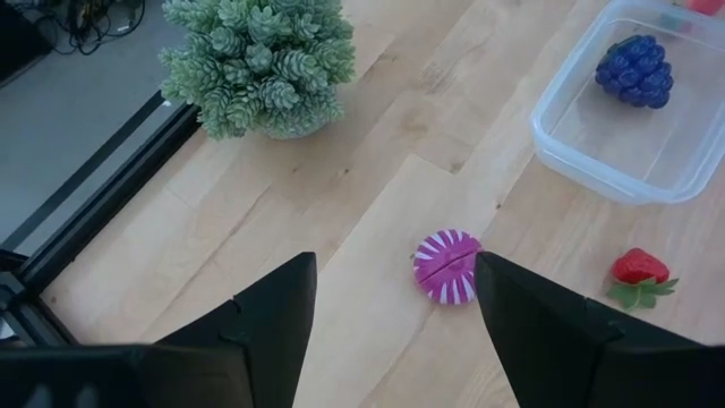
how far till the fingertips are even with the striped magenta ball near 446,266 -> 5.2 inches
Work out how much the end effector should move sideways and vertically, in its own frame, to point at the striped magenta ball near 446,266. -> Right by 1.8 inches and down by 2.8 inches
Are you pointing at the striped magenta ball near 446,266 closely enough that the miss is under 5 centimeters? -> Nope
